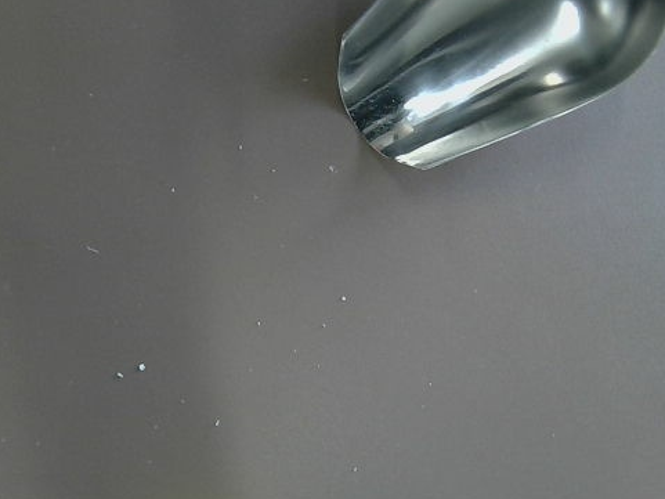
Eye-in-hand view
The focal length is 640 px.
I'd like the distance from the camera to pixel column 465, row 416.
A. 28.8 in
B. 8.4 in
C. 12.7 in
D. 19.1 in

C. 12.7 in

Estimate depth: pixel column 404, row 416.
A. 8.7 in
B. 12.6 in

B. 12.6 in

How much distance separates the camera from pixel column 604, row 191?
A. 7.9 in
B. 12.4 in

B. 12.4 in

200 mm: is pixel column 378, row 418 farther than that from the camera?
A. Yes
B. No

A. Yes

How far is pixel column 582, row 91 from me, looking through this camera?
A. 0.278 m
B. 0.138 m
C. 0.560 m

A. 0.278 m

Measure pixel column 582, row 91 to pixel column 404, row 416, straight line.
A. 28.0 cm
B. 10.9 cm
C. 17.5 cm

C. 17.5 cm

